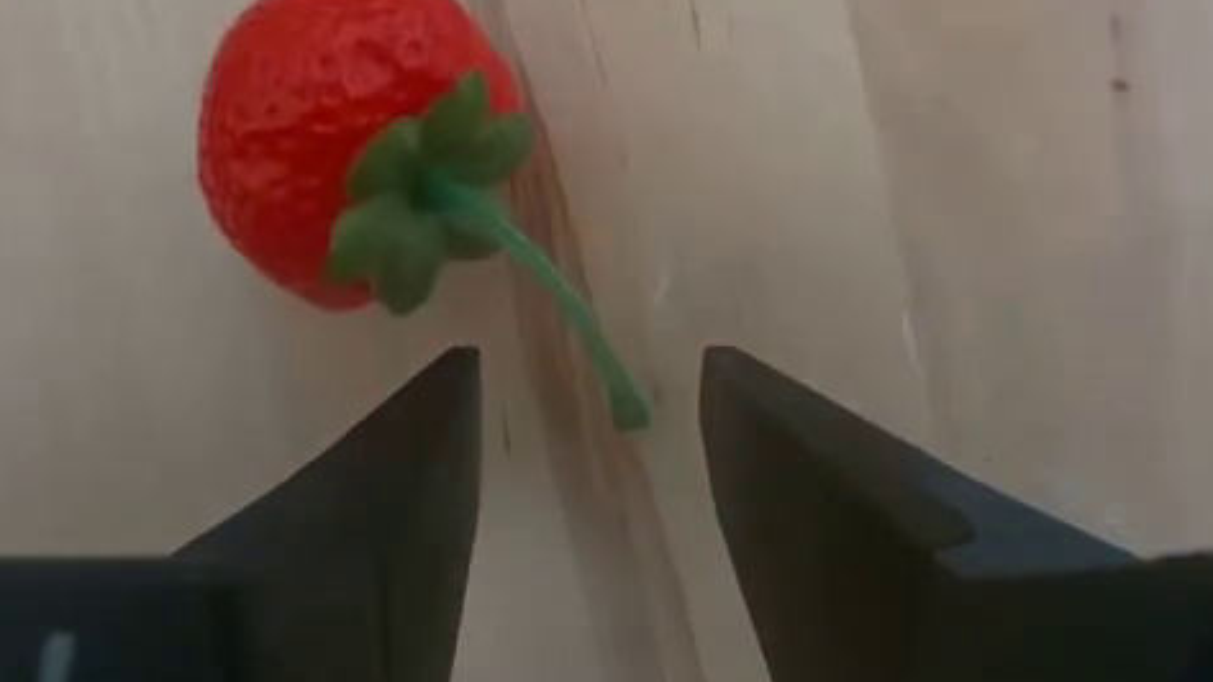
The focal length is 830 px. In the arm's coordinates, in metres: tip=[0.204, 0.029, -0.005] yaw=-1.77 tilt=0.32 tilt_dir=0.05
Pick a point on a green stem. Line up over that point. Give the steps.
Green stem: at (557, 288)
Going straight down, the gripper lands at: (605, 356)
Gap right in the picture ≈ -0.007 m
Gap up in the picture ≈ 0.011 m
Picture right, in the arm's axes = (cos(yaw), sin(yaw)) = (cos(-1.77), sin(-1.77)) = (-0.198, -0.980)
Picture up, in the arm's axes = (-sin(yaw), cos(yaw)) = (0.980, -0.198)
Move = gap right × picture right + gap up × picture up = -0.007 × (-0.198, -0.980) + 0.011 × (0.980, -0.198) = (0.012, 0.005) m
New position = tip + move = (0.204, 0.029) + (0.012, 0.005) = (0.216, 0.034) m
Distance to move = √(0.012² + 0.005²) = 0.013 m
Lined up to begin with (within 0.02 m)? 0.013 < 0.02, so yes
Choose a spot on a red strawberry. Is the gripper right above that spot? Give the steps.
Red strawberry: at (352, 137)
Going straight down, the gripper lands at: (605, 356)
Gap right in the picture ≈ -0.027 m
Gap up in the picture ≈ 0.029 m
Picture right, in the arm's axes = (cos(yaw), sin(yaw)) = (cos(-1.77), sin(-1.77)) = (-0.198, -0.980)
Picture up, in the arm's axes = (-sin(yaw), cos(yaw)) = (0.980, -0.198)
Move = gap right × picture right + gap up × picture up = -0.027 × (-0.198, -0.980) + 0.029 × (0.980, -0.198) = (0.034, 0.021) m
New position = tip + move = (0.204, 0.029) + (0.034, 0.021) = (0.238, 0.050) m
Distance to move = √(0.034² + 0.021²) = 0.040 m
Lined up (within 0.02 m)? 0.040 ≥ 0.02, so no
